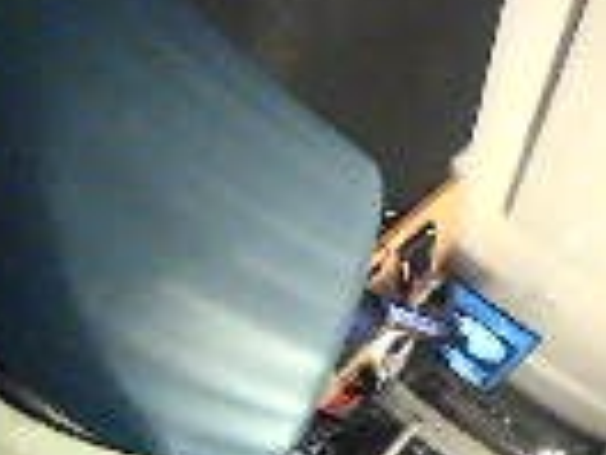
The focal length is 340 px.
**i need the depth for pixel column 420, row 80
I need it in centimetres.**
Its depth is about 54.6 cm.

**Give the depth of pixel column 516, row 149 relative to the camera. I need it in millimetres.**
That's 713 mm.

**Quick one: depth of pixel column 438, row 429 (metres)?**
I'd say 1.959 m.

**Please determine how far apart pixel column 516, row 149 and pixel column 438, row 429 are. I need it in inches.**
Straight line: 74.1 in.

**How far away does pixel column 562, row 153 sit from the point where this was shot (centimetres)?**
About 59.8 cm.

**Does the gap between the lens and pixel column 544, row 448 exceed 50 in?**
yes

